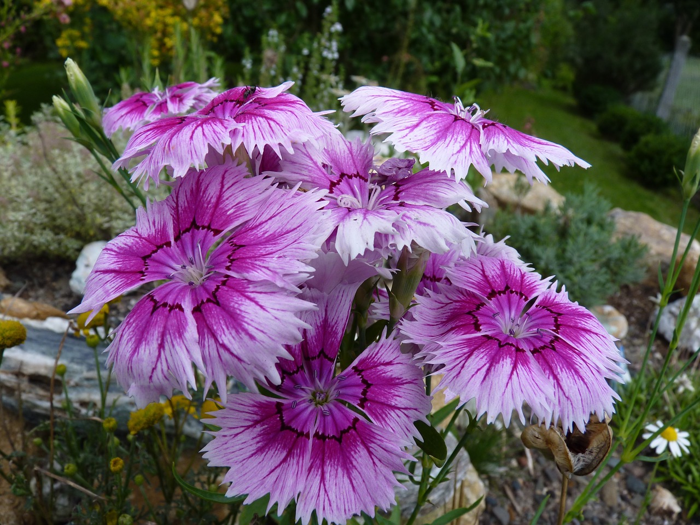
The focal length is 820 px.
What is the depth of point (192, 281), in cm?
12.7
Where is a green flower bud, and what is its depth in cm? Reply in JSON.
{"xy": [83, 94], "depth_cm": 17.2}
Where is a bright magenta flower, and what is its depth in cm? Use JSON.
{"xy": [454, 134], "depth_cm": 13.3}
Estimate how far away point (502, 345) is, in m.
0.130
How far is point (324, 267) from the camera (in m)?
0.127
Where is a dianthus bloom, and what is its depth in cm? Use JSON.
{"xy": [209, 282], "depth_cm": 12.4}
